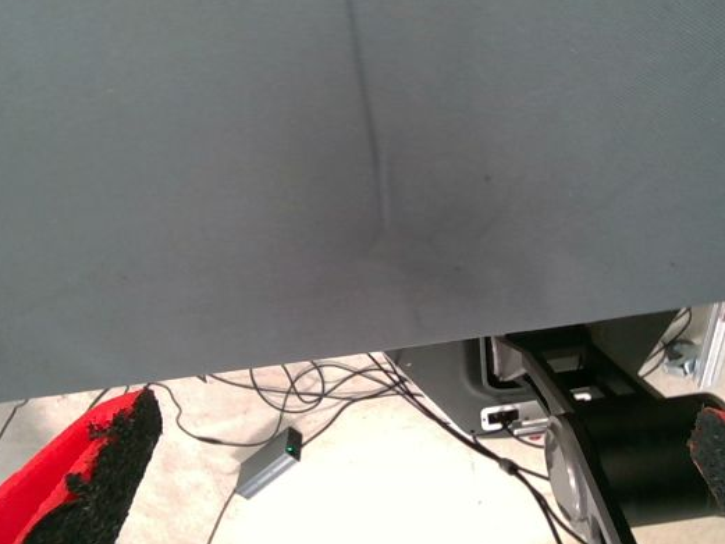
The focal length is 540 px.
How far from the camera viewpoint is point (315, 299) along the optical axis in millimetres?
264

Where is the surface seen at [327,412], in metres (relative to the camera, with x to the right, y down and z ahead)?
(-0.091, 0.369, 1.413)

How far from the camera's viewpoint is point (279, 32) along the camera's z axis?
21.0 cm

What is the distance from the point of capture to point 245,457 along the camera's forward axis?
4.848 ft

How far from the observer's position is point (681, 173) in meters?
0.238

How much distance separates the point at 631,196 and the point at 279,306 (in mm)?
172

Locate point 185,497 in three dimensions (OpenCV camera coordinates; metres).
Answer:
(-0.510, 0.652, 1.547)

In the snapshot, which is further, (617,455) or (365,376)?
(365,376)

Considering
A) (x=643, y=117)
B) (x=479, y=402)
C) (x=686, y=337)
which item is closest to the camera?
(x=643, y=117)

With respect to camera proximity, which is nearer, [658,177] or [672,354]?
[658,177]

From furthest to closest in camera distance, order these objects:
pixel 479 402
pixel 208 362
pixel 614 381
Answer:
pixel 479 402 → pixel 614 381 → pixel 208 362

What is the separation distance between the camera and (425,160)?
0.234 m

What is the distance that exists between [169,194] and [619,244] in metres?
0.208

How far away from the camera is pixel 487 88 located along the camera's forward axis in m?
0.221

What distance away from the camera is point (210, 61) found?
214 mm

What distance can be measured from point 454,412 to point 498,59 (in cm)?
88.1

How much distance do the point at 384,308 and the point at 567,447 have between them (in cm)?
35.7

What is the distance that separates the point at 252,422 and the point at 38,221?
4.133ft

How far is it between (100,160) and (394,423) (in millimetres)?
1305

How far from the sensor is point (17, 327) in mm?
266

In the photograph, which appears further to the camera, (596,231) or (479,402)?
(479,402)

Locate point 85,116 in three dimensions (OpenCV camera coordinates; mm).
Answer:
(-112, -63, 222)

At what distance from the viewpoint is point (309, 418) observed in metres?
1.419
